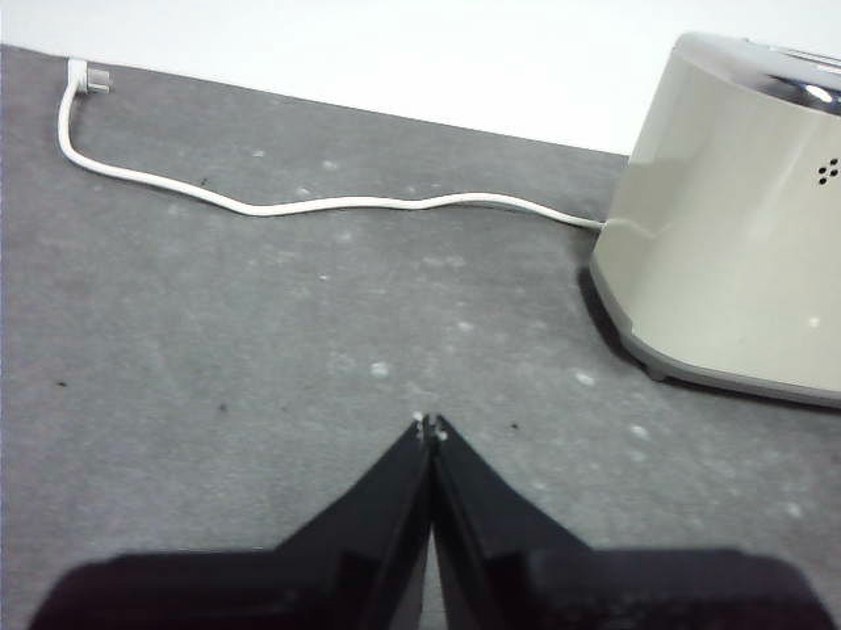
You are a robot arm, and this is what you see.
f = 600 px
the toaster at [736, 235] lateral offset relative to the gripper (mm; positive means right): 155
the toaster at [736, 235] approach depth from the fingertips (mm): 184
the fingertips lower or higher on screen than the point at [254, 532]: higher
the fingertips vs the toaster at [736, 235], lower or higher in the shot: lower
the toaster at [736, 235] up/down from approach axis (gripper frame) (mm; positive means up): 3
